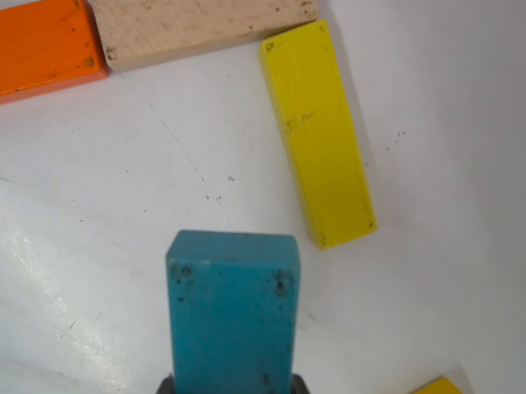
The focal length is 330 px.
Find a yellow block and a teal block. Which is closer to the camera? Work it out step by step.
Yellow block: at (295, 56), depth: about 13.6 cm
Teal block: at (234, 275), depth: about 6.6 cm
Comparison: 6.6 < 13.6
Closer: teal block
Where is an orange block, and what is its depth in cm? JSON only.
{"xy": [13, 53], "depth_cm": 12.8}
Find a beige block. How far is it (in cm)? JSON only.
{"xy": [221, 1], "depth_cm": 13.0}
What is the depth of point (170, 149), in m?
0.151
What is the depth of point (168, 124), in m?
0.149
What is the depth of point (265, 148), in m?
0.155
